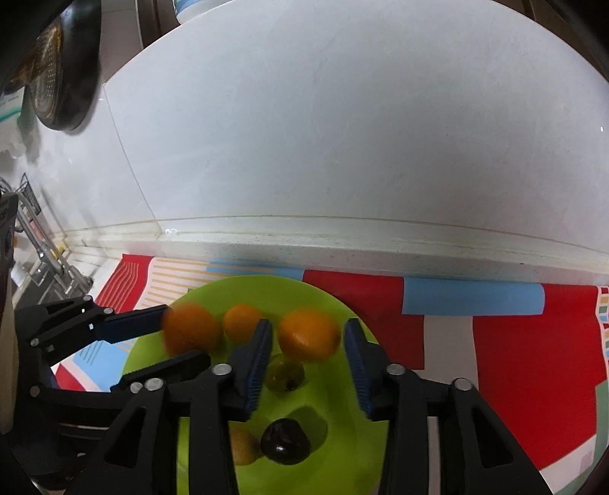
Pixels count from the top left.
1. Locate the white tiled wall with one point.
(343,152)
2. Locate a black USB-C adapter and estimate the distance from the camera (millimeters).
Not in this picture.
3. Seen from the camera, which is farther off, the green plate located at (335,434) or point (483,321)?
Point (483,321).
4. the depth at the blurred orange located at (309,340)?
108 millimeters.
